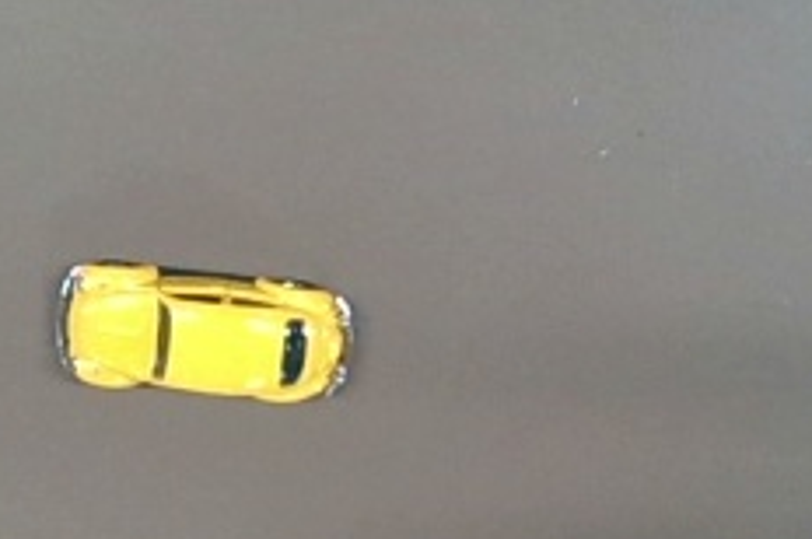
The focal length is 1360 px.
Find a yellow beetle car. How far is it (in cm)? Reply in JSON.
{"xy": [138, 327], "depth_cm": 50.7}
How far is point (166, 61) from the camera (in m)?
0.513
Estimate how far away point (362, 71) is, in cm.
51.8
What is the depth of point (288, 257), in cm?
53.3
